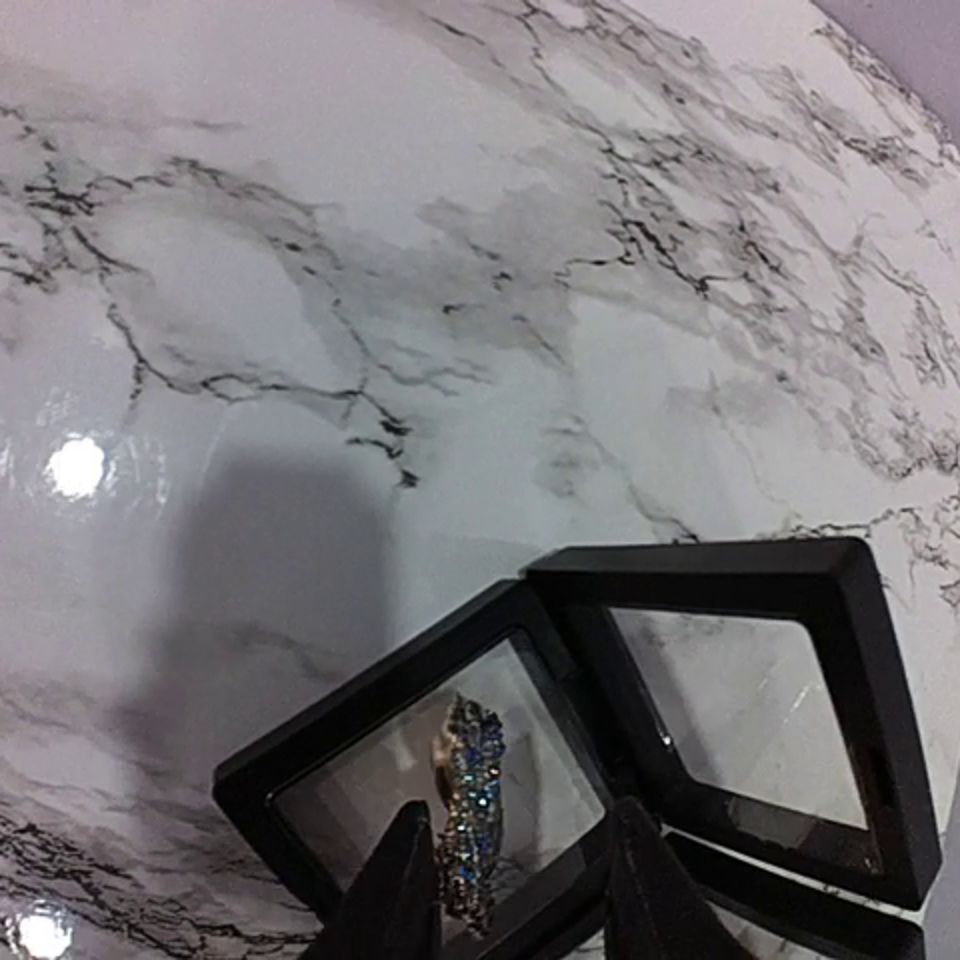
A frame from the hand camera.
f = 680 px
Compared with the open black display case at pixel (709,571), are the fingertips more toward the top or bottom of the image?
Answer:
bottom
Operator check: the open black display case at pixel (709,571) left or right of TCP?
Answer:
right
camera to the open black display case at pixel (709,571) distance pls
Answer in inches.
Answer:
3.5
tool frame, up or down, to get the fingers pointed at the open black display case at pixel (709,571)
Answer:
up
